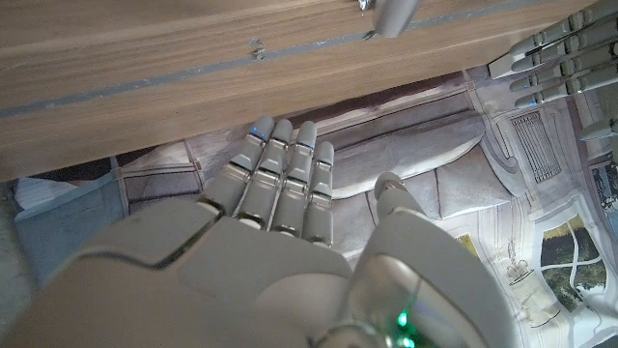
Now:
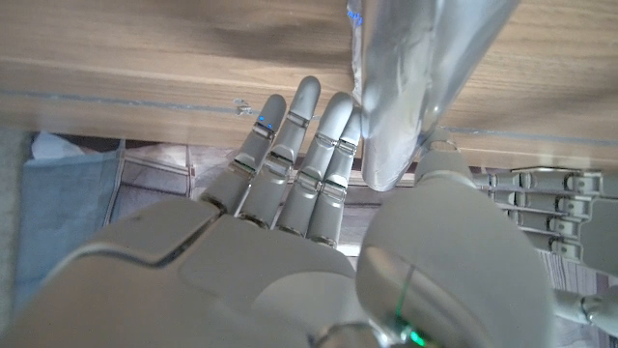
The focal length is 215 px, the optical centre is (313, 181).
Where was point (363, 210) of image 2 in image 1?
[368, 144]
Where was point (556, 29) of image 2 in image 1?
out of view
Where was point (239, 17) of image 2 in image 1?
out of view
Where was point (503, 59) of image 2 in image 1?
out of view
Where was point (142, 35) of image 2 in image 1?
out of view
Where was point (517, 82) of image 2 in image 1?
out of view
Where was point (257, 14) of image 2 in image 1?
out of view
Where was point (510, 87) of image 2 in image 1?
out of view
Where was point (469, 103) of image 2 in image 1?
out of view
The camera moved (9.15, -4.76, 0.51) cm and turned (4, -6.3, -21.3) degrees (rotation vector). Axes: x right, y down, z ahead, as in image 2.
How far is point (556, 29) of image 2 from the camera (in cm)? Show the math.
Match in image 1: out of view, so can't triangulate
Estimated depth ≈ 12.4 cm
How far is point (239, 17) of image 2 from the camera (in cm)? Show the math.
Match in image 1: out of view, so can't triangulate
Estimated depth ≈ 14.1 cm
